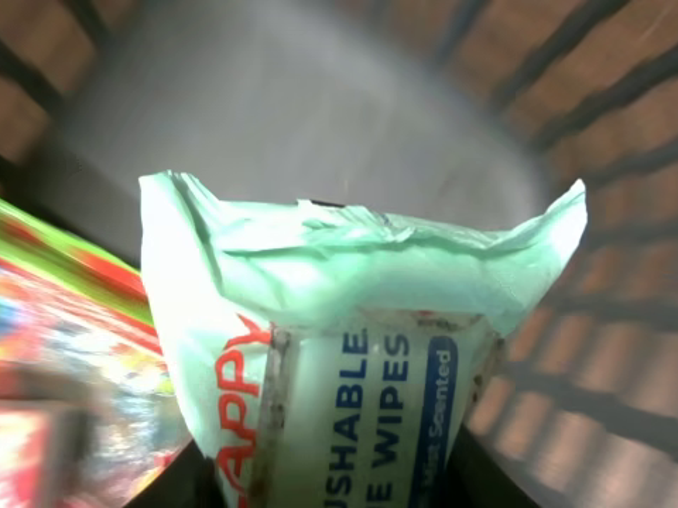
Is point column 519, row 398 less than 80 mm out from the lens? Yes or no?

no

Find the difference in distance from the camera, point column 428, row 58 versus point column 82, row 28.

about 32 mm

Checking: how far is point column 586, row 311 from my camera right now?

about 187 mm

